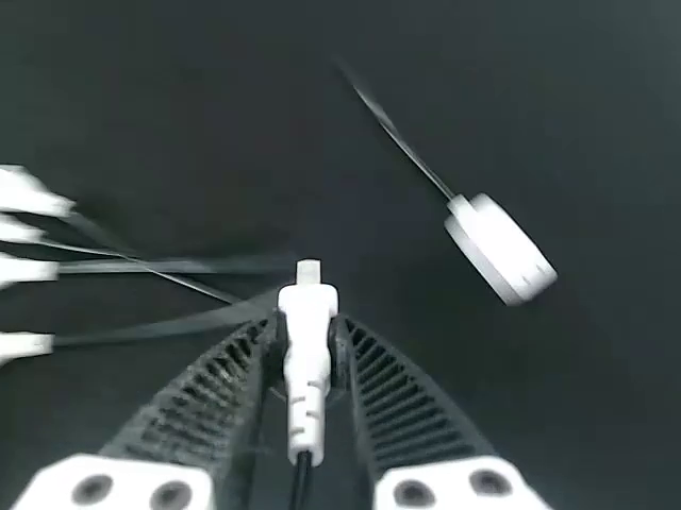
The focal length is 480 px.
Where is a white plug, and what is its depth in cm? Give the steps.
Location: (504, 255)
Edge pixels: (455, 196), (536, 293)
Span in pixels = √((536 − 455)² + (293 − 196)²) = 126 px
True span ≈ 7.6 cm
Depth = focal length × true span / span in pixels = 480 × 7.6 / 126 = 29.0 cm
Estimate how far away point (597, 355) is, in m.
0.285
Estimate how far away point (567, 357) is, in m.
0.281
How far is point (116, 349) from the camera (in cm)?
23.6
